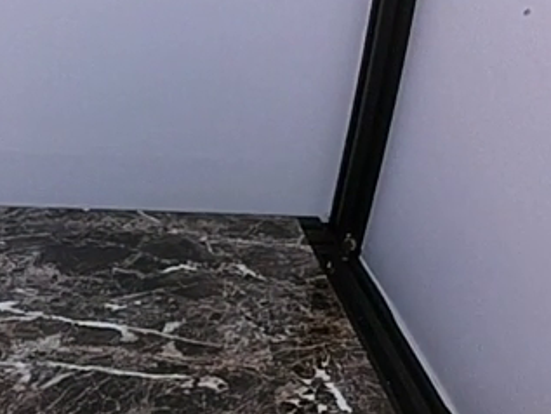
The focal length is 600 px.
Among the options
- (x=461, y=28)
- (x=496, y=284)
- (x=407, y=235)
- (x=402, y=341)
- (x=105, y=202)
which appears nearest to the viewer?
(x=496, y=284)

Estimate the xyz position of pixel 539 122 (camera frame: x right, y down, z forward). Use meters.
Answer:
(0.162, -0.052, 0.339)

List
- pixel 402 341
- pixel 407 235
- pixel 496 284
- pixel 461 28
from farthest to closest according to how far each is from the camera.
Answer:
pixel 407 235
pixel 402 341
pixel 461 28
pixel 496 284

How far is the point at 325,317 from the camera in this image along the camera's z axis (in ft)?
1.352

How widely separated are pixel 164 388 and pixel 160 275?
120 mm

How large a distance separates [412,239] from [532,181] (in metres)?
0.159

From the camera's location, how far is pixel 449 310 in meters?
0.428

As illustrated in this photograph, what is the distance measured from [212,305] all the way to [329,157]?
0.750 feet

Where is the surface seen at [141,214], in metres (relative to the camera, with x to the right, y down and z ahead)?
(-0.116, 0.007, 0.507)

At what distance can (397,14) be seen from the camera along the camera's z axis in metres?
0.501

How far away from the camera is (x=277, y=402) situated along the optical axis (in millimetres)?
327

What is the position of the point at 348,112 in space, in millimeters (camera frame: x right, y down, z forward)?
(70, -90, 560)

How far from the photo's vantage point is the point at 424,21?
0.483m

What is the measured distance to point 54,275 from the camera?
1.314 ft

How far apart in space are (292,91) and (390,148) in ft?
0.342

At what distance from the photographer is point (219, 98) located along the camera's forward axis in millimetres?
524

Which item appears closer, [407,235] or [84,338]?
[84,338]

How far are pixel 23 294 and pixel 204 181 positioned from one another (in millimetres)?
225

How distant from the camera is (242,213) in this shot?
0.539 m

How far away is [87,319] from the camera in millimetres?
365

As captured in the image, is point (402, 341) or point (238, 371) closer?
point (238, 371)

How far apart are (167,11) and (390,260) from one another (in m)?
0.292

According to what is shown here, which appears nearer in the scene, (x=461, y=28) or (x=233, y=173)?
(x=461, y=28)
